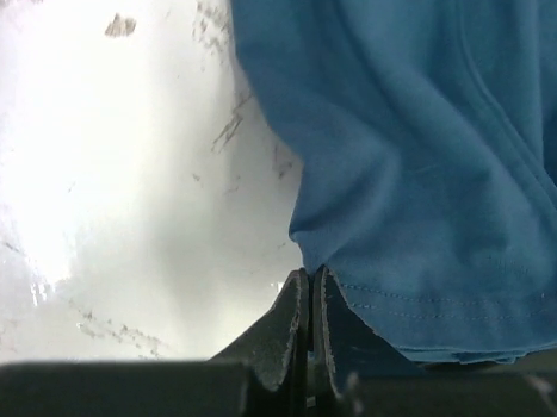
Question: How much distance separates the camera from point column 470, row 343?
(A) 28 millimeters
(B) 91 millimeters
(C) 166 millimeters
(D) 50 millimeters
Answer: C

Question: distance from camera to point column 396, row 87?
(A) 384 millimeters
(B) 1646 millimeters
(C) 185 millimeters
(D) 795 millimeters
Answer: C

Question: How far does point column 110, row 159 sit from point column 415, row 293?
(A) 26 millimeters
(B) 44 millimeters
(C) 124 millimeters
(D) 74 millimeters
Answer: C

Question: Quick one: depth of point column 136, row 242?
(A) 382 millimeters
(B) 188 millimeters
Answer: B

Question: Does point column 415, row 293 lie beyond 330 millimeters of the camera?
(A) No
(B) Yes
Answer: A

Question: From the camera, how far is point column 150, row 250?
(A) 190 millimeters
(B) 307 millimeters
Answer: A

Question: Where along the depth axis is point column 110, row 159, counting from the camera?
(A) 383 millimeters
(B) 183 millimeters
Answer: B

